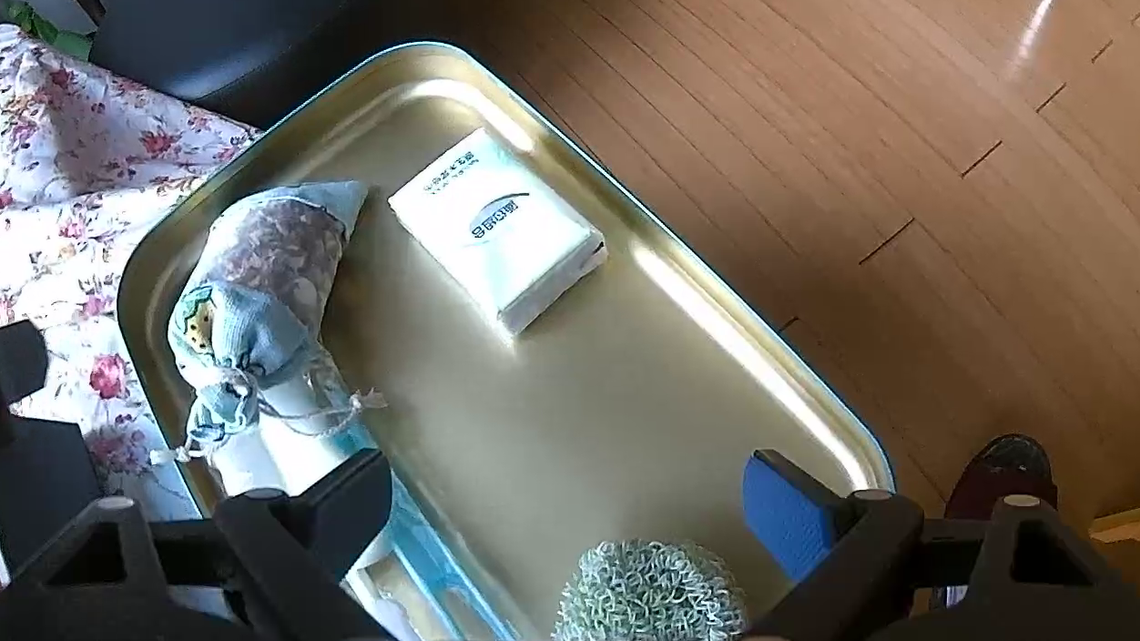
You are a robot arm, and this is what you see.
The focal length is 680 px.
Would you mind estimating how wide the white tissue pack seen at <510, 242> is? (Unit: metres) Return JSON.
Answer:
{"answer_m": 0.048}
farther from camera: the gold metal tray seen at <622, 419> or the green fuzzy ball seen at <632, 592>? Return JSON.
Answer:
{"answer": "gold metal tray"}
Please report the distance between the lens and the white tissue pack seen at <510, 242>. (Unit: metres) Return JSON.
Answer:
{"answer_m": 0.240}
